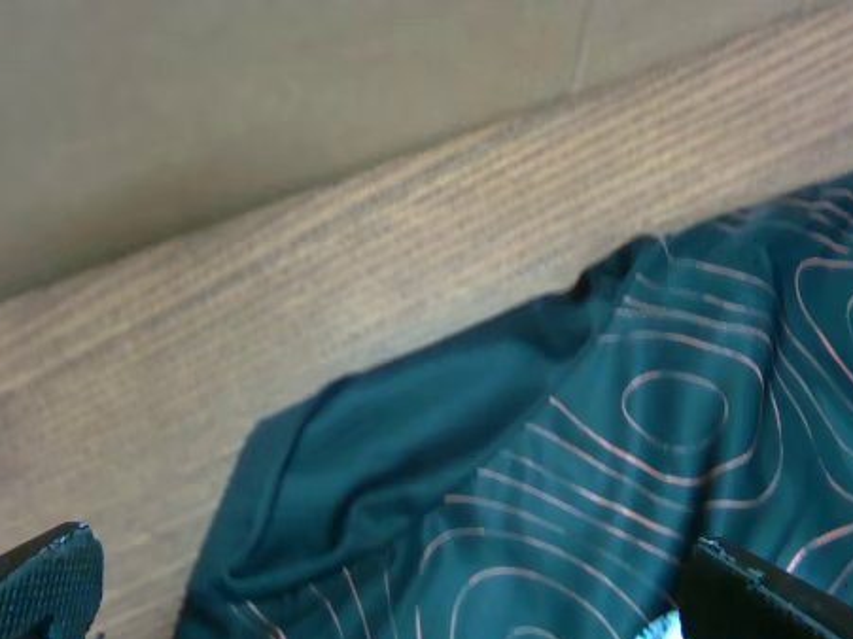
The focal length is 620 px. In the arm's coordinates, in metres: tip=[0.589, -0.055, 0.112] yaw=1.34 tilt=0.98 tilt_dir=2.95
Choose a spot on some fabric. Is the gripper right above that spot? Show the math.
Fabric: at (740, 396)
Where the gripper would land: (408, 625)
Gap right in the picture ≈ 0.115 m
Gap up in the picture ≈ 0.071 m
Picture right, in the arm's axes = (cos(yaw), sin(yaw)) = (cos(1.34), sin(1.34)) = (0.229, 0.973)
Picture up, in the arm's axes = (-sin(yaw), cos(yaw)) = (-0.973, 0.229)
Move = gap right × picture right + gap up × picture up = 0.115 × (0.229, 0.973) + 0.071 × (-0.973, 0.229) = (-0.043, 0.128) m
Target = tip + move = (0.589, -0.055) + (-0.043, 0.128) = (0.546, 0.073) m
Length of the move = √((-0.043)² + 0.128²) = 0.135 m
Lined up (within 0.02 m)? 0.135 ≥ 0.02, so no
